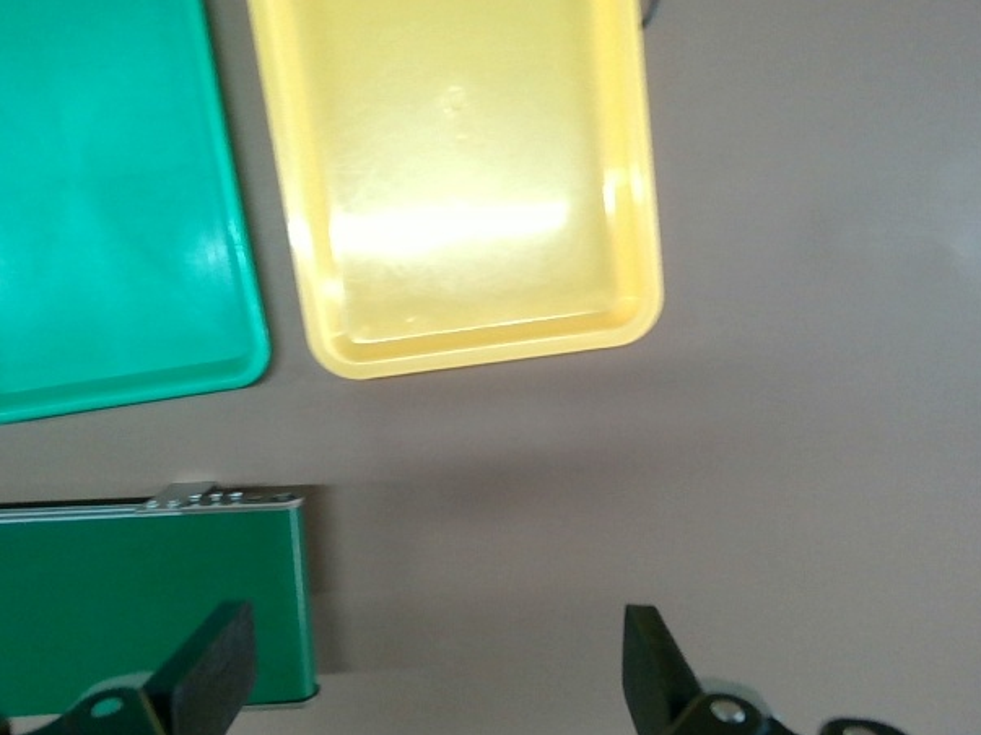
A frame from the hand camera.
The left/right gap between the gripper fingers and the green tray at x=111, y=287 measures 27.3 cm to the left.
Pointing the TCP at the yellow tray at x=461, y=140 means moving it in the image up.
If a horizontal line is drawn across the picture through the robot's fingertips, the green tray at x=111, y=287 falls above it.
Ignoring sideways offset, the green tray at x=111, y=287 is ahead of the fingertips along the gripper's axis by 33.2 cm.
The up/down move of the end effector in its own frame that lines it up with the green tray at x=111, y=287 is 10.2 cm up.
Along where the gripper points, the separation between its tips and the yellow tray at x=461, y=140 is 33.1 cm.
